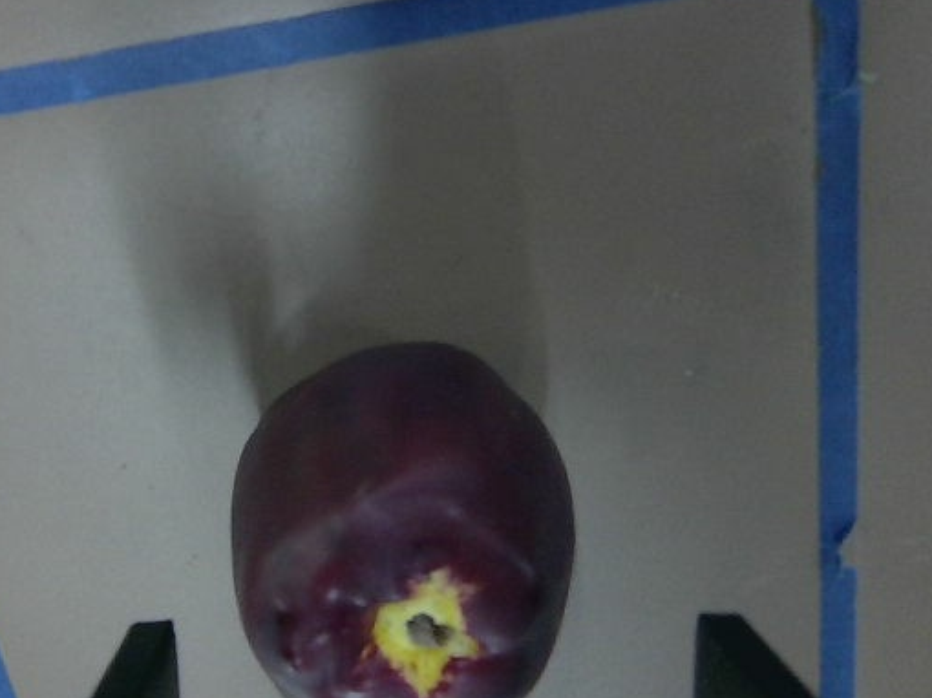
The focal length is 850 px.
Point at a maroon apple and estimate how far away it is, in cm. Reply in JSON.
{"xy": [402, 525], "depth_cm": 13.4}
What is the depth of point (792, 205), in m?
0.177
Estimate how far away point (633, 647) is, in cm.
21.5
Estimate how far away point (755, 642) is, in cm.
13.2
